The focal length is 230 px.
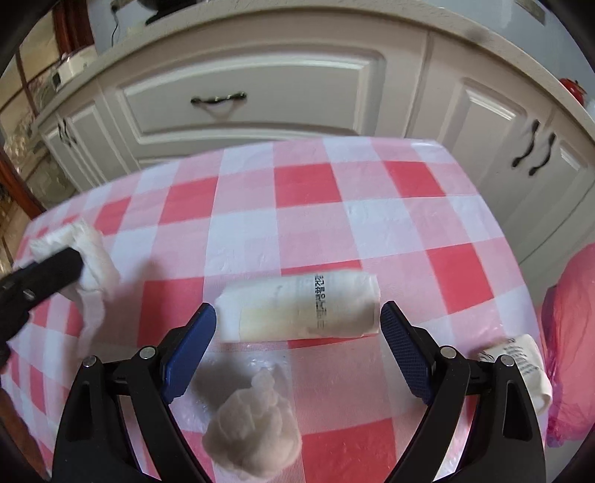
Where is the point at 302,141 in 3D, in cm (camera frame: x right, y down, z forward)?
(0.3, -11.8, 24.3)

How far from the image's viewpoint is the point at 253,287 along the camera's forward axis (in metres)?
0.129

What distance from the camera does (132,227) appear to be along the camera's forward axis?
0.615 feet

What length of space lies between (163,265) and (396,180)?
227 millimetres

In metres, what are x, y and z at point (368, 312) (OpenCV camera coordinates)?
(0.037, 0.036, 0.116)

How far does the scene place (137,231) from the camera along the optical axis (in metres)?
0.185

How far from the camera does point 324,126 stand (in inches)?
15.41

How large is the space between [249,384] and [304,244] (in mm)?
106

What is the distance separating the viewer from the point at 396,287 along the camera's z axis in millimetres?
150

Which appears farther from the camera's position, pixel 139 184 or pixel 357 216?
pixel 139 184

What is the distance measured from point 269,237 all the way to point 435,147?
246 mm

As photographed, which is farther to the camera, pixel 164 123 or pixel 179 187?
pixel 164 123

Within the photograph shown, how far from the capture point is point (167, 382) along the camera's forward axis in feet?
0.198

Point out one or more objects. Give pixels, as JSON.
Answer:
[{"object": "crumpled printed paper cup", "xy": [524, 367]}, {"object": "pink trash bag", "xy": [573, 334]}]

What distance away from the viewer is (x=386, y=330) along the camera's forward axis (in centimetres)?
10.6

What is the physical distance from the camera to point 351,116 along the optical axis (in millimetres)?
360

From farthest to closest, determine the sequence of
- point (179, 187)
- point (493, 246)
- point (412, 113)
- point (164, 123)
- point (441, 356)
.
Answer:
point (164, 123)
point (412, 113)
point (179, 187)
point (493, 246)
point (441, 356)

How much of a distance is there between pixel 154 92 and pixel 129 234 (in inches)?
16.02
